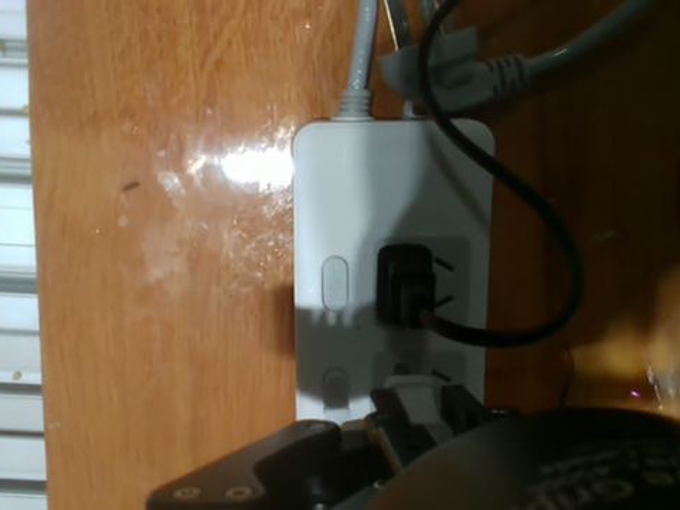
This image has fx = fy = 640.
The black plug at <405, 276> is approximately 2.0 cm in width.
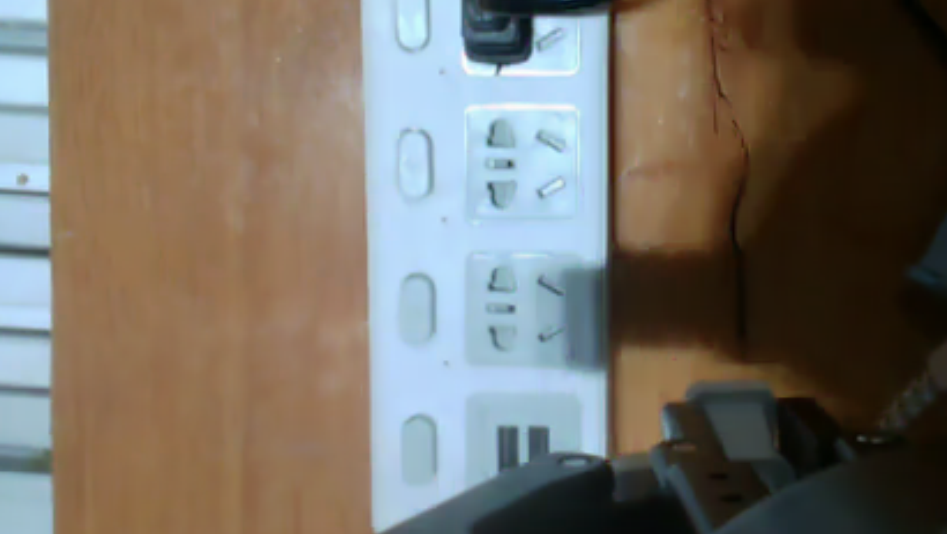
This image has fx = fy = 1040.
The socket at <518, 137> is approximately 3.1 cm in width.
